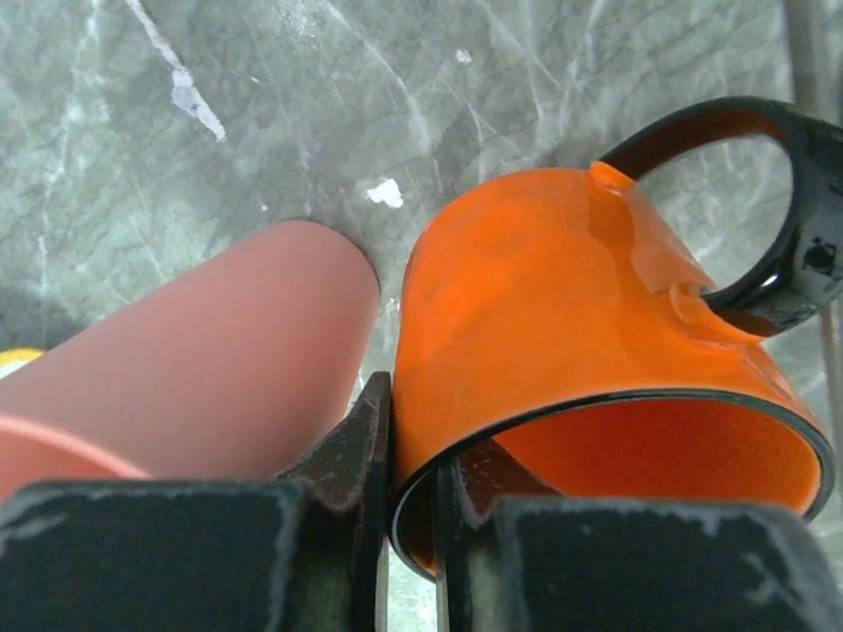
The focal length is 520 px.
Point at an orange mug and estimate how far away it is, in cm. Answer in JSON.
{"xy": [569, 335], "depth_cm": 8.7}
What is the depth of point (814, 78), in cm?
14.3
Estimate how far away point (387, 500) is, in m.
0.099
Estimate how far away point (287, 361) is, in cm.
13.6
